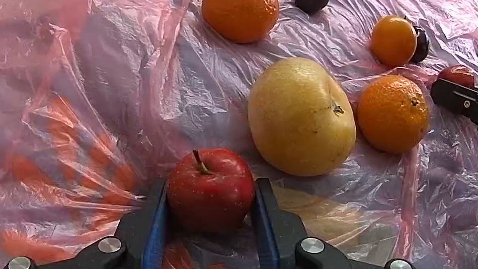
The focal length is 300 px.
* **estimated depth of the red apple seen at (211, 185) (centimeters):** 10.0
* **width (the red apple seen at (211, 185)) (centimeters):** 3.1
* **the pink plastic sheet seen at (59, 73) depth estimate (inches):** 4.7
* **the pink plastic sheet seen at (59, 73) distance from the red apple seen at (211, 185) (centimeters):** 8.0
